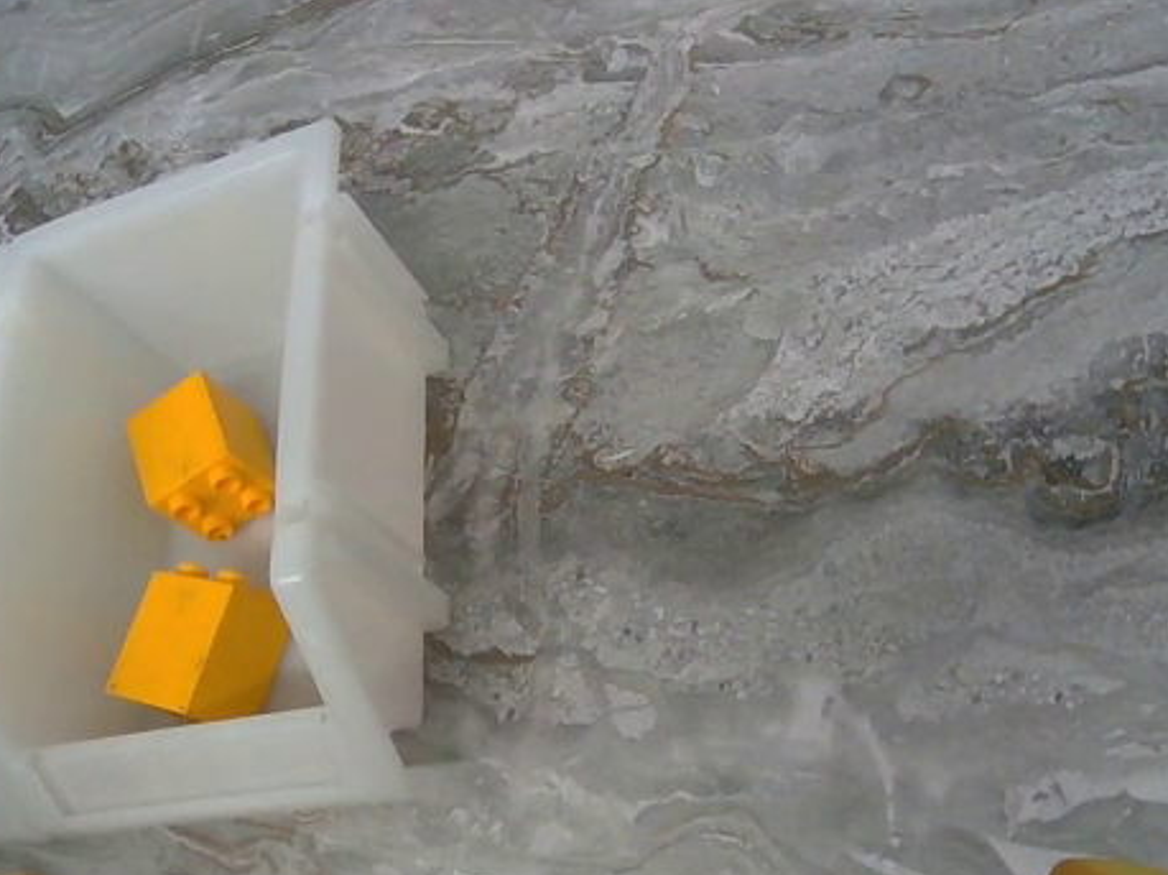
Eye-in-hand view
Input: To grasp the lego seen at x=205, y=457, what opening width is needed (metres)?
Output: Approximately 0.045 meters.
